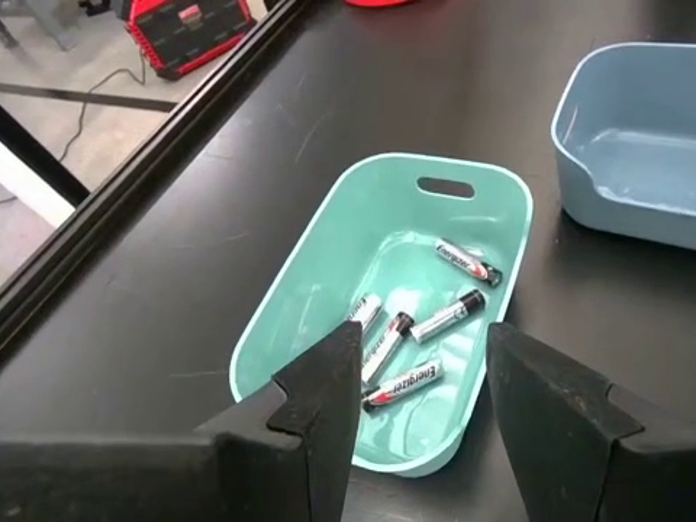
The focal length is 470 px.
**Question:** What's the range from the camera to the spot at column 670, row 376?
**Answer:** ~203 mm

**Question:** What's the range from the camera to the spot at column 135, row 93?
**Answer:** ~2666 mm

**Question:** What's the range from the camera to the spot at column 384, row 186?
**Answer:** ~263 mm

